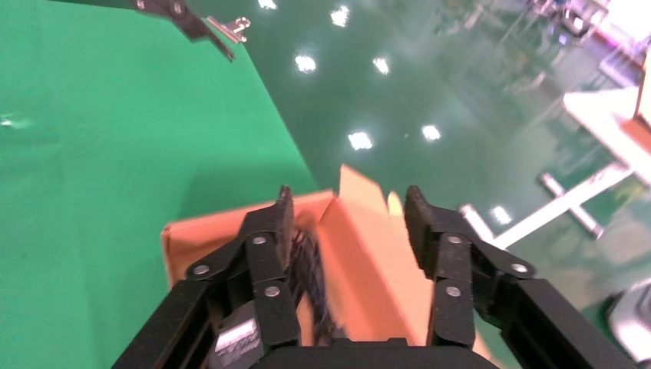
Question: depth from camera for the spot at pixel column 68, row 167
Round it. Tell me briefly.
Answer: I'd estimate 33 centimetres.

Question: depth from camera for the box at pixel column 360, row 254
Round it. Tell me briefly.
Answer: I'd estimate 35 centimetres.

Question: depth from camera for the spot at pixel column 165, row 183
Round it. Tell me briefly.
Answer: I'd estimate 36 centimetres.

